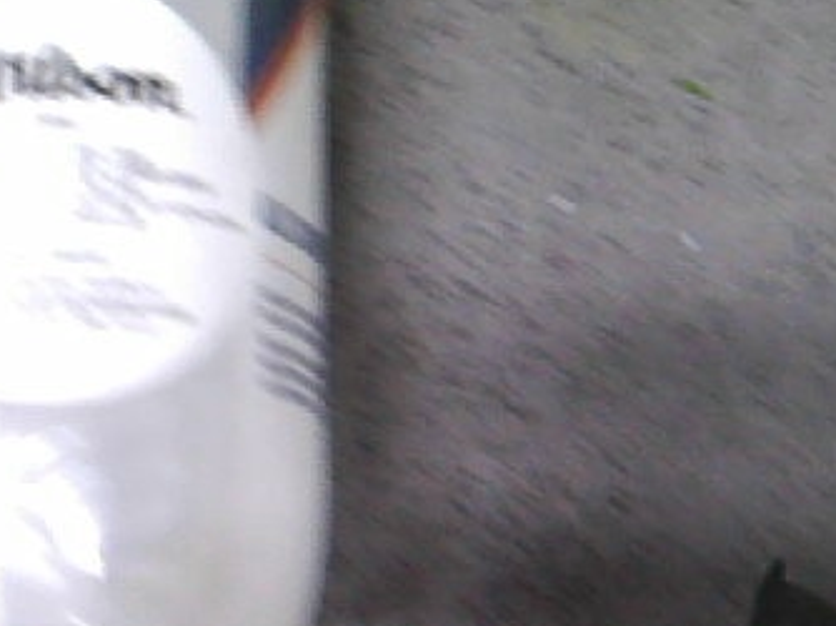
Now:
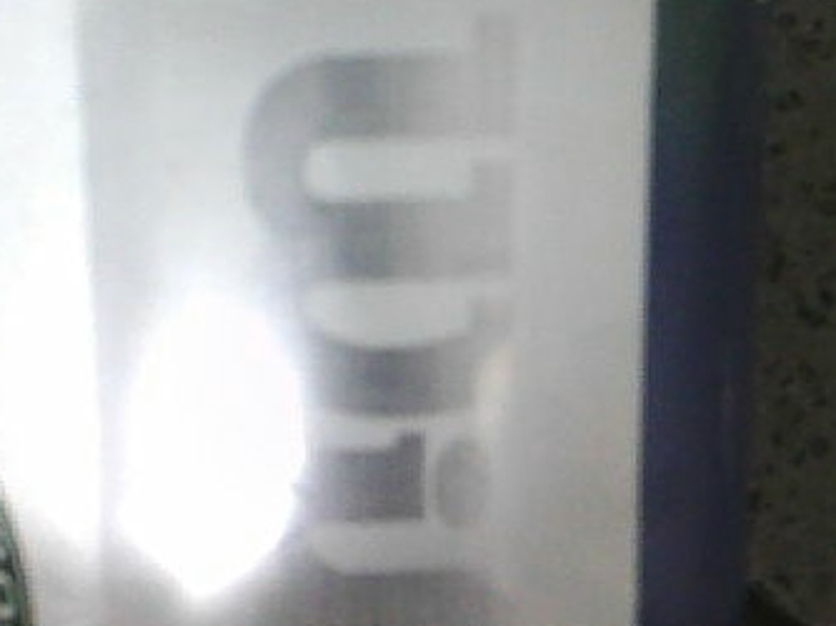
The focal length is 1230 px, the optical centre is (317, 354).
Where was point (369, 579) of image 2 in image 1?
out of view
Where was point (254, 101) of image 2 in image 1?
out of view
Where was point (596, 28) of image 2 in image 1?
out of view
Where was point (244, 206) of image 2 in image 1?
out of view
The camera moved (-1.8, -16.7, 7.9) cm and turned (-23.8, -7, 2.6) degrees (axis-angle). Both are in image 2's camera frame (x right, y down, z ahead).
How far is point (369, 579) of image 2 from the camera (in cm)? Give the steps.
Same point in image 1: out of view, so can't triangulate
Depth by eye ≈ 8.0 cm
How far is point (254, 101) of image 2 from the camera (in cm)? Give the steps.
Same point in image 1: out of view, so can't triangulate
Depth by eye ≈ 7.4 cm
